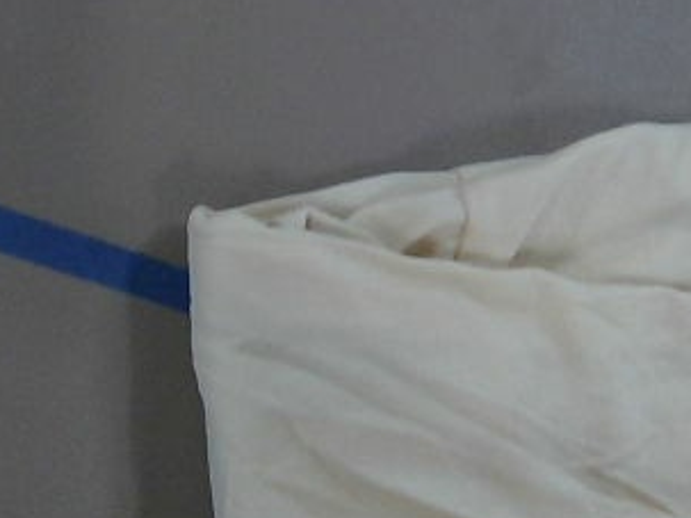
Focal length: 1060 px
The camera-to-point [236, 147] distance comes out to 268 mm.
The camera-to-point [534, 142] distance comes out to 295 mm.
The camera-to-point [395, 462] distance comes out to 265 mm.
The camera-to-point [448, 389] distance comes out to 265 mm.
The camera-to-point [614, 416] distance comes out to 282 mm.
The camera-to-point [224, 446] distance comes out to 257 mm.
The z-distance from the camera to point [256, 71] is 271 mm.
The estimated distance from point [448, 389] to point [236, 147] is 80 mm.
